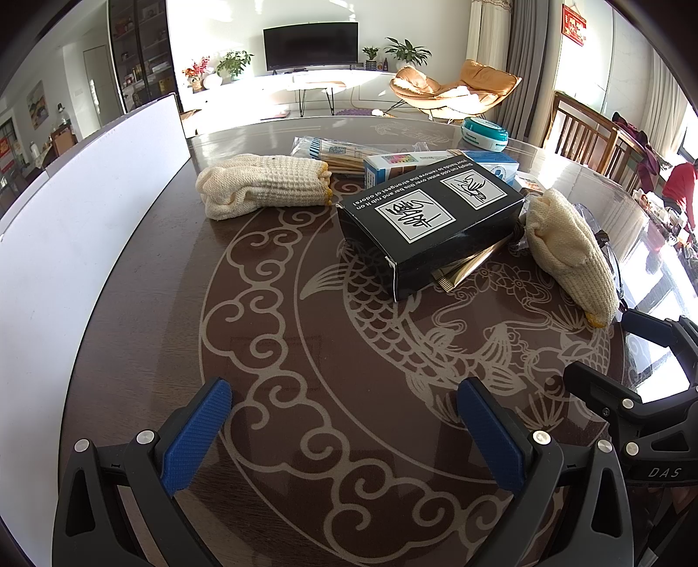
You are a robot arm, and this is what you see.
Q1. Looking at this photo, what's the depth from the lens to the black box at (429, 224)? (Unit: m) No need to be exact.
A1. Around 0.12 metres.

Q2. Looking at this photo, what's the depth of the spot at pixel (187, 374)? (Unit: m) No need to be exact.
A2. Around 0.12 metres.

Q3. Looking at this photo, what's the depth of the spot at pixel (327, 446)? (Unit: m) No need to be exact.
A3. Around 0.10 metres.

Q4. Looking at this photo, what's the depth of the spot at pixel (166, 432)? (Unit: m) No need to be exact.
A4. Around 0.07 metres.

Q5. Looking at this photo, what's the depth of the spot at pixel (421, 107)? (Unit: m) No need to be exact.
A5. Around 1.31 metres.

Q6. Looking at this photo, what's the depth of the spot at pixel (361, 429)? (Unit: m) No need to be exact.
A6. Around 0.10 metres.

